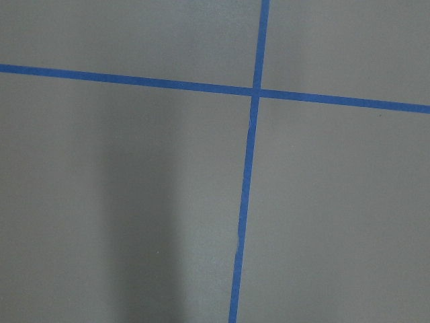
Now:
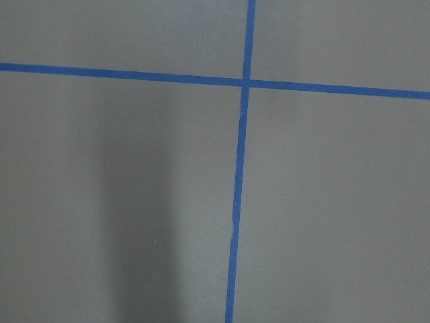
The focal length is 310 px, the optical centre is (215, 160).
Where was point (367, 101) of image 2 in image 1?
[380, 115]
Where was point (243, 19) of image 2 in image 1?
[255, 26]
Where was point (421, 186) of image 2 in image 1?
out of view
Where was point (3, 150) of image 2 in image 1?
[4, 154]
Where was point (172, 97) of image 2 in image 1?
[179, 105]
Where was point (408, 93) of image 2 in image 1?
[422, 108]
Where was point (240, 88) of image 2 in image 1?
[250, 97]
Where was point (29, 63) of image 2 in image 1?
[32, 65]
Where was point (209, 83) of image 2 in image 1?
[218, 92]
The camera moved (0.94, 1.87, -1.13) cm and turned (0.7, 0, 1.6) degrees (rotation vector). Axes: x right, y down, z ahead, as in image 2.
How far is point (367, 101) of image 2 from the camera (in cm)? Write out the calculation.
In image 1: (380, 115)
Lens distortion: small
Without the rotation = (380, 115) rotated by (-0.7, 0, -1.6) degrees = (378, 114)
Disparity in y = 114 - 101 = 13 px
Pixels from centre = 114 - 160 = -46 px
Depth = (focal length * move down - pixels from centre * move ahead) / disparity = (310 * 1.87 - (-46) * (-1.13)) / 13 = (579.7 - 51.98) / 13 = 527.72 / 13 = 40.6 cm
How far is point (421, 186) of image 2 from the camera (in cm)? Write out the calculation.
In image 1: out of view, so can't triangulate
Estimated depth ~ 41.4 cm
